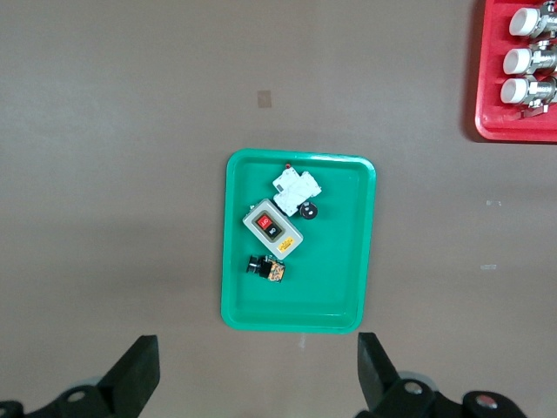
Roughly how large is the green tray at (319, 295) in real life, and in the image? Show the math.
Actual size ≈ 32.8 cm
Edge pixels: (294, 331), (302, 153)
Apparent size = √((302 − 294)² + (331 − 153)²) = 178 px
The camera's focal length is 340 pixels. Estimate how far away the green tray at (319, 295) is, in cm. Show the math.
Depth = focal length × actual size / apparent size = 340 × 32.8 / 178 = 62.7 cm
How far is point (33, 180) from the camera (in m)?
0.591
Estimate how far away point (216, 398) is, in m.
0.670
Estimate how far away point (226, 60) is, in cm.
57.8
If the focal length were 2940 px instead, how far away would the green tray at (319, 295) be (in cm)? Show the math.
Depth = focal length × actual size / apparent size = 2940 × 32.8 / 178 = 541.8 cm
